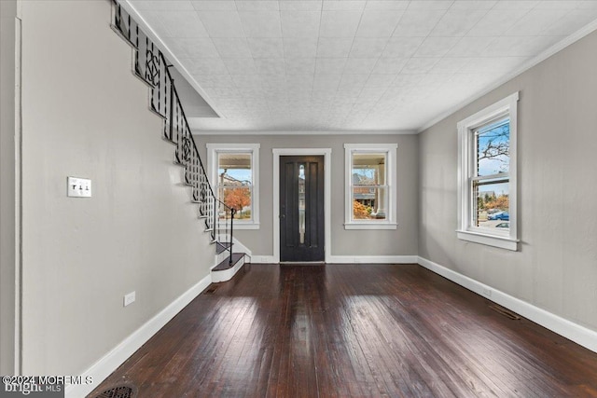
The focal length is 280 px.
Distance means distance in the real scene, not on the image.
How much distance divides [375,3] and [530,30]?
4.81 feet

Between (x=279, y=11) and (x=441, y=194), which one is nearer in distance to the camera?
(x=279, y=11)

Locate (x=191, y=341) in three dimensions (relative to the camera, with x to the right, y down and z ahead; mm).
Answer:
(-971, 1297, 2531)

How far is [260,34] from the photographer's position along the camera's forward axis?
7.92 feet

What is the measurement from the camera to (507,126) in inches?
137

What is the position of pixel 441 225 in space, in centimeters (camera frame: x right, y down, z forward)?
(247, 45, 481)

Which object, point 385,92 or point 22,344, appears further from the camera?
point 385,92

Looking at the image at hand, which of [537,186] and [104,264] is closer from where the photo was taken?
[104,264]

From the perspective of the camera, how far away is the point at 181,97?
4355mm

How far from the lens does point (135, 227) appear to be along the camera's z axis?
2391 millimetres

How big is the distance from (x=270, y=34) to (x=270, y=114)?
6.99 feet

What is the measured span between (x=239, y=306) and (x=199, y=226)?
4.00ft

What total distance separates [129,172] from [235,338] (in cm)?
174

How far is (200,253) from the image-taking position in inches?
154

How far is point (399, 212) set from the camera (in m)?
5.73

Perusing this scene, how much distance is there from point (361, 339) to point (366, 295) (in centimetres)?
131

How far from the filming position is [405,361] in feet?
7.26

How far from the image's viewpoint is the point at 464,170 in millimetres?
4164

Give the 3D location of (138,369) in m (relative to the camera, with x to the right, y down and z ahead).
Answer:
(-1.21, 1.29, 2.10)

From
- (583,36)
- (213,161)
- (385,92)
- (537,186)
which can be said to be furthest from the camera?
(213,161)

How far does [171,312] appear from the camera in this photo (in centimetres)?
301

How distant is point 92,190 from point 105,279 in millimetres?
651

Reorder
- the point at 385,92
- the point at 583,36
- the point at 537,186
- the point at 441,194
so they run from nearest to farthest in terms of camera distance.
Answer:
the point at 583,36 → the point at 537,186 → the point at 385,92 → the point at 441,194
